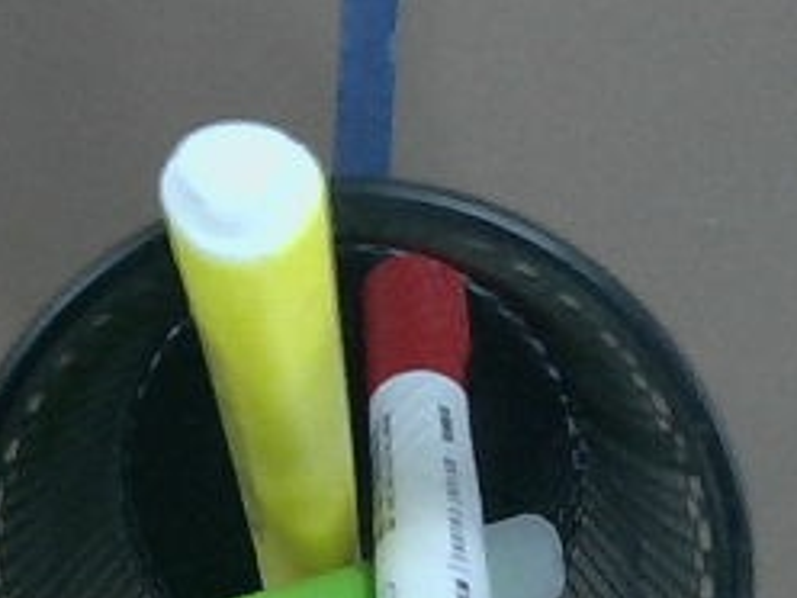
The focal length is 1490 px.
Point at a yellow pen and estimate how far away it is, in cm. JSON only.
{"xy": [245, 191], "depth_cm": 14.5}
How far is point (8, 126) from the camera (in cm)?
26.2
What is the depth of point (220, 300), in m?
0.15
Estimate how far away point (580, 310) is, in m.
0.18
